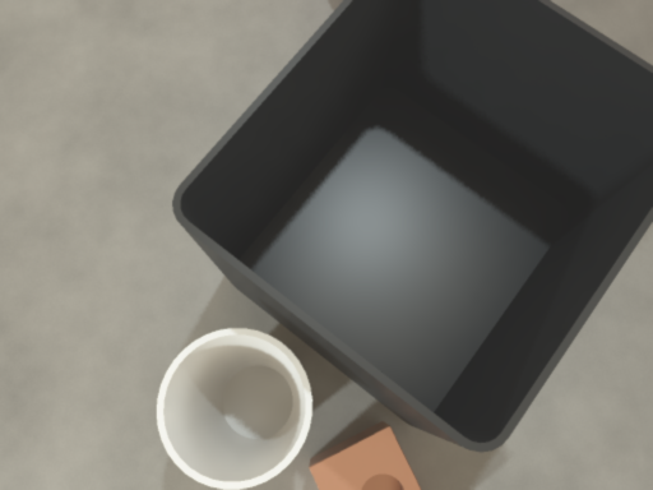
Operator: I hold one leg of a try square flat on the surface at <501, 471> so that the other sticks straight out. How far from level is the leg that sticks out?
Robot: ~90°
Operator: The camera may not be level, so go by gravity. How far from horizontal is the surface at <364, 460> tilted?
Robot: ~0°
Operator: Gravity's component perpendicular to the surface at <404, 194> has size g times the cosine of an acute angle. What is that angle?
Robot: ~0°
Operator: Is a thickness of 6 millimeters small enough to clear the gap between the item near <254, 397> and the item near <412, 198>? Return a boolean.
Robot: true
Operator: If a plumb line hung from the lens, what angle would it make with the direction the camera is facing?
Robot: ~14°
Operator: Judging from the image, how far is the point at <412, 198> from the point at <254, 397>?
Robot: ~164 millimeters
